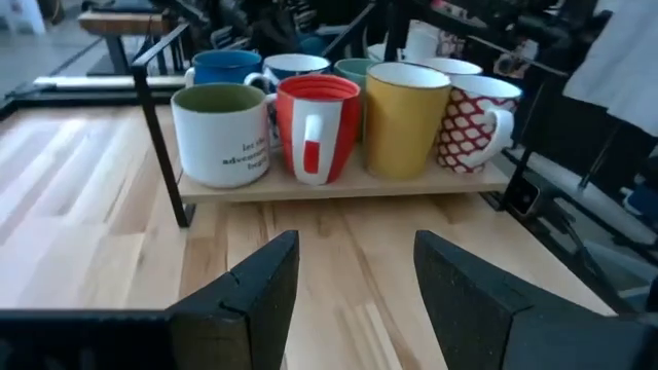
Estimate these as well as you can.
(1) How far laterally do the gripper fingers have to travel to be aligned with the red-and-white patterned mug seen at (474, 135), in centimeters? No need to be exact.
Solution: Right: 15 cm.
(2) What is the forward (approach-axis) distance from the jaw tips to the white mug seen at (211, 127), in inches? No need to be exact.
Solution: 9 in.
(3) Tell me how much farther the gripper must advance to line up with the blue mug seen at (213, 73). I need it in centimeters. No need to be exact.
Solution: 33 cm.
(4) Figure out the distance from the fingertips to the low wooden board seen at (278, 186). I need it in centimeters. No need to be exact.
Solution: 28 cm.
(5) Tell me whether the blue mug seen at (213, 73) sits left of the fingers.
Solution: Yep.
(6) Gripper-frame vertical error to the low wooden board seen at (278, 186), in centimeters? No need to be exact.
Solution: Down: 7 cm.
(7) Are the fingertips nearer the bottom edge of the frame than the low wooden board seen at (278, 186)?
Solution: Yep.
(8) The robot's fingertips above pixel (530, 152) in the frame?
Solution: Nope.
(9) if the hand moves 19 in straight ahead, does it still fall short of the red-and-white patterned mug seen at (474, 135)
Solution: Nope.
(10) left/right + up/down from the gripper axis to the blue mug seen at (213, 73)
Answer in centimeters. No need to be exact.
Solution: Left: 15 cm; up: 5 cm.
